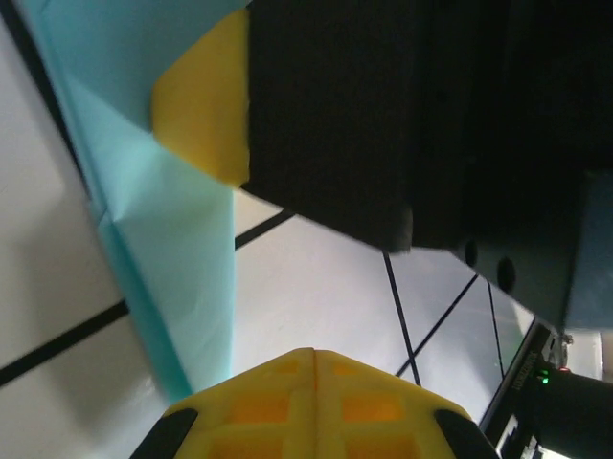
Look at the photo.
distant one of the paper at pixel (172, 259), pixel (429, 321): pixel (429, 321)
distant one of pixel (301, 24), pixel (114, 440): pixel (114, 440)
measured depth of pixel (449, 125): 0.076 m
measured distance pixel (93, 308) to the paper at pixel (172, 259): 0.023 m
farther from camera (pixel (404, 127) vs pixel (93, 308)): pixel (93, 308)
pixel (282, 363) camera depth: 0.082 m
